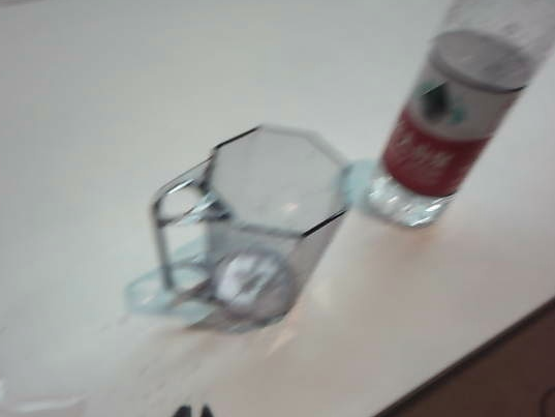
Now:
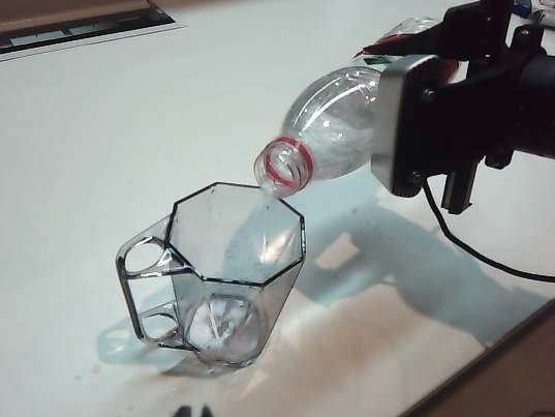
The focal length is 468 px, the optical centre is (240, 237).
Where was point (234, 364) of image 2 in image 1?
[261, 321]
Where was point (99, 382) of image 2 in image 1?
[125, 333]
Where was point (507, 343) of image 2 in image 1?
[545, 311]
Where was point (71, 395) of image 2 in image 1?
[97, 345]
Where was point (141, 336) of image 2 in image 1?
[169, 288]
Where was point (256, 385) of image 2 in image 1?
[283, 343]
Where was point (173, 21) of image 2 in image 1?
out of view
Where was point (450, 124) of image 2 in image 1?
moved
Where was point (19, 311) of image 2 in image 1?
[44, 260]
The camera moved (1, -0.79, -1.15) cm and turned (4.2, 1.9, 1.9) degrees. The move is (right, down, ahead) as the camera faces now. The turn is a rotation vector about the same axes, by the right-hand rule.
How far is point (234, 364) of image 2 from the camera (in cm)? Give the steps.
In image 1: (261, 321)
Lens distortion: small
Without the rotation = (261, 321) rotated by (-4.2, -1.9, -1.9) degrees = (249, 356)
Disparity in x = 249 − 234 = 15 px
Pixels from centre = 249 − 240 = 9 px
Depth = (focal length × move right − pixels from centre × move ahead) / disparity = (468 × 1 − 9 × (-1.15)) / 15 = (468 − (-10.35)) / 15 = 478.35 / 15 = 31.9 cm
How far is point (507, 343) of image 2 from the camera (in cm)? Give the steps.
In image 1: (545, 311)
Lens distortion: small
Without the rotation = (545, 311) rotated by (-4.2, -1.9, -1.9) degrees = (530, 335)
Disparity in x = 530 − 507 = 23 px
Pixels from centre = 530 − 240 = 290 px
Depth = (focal length × move right − pixels from centre × move ahead) / disparity = (468 × 1 − 290 × (-1.15)) / 23 = (468 − (-333.5)) / 23 = 801.5 / 23 = 34.8 cm
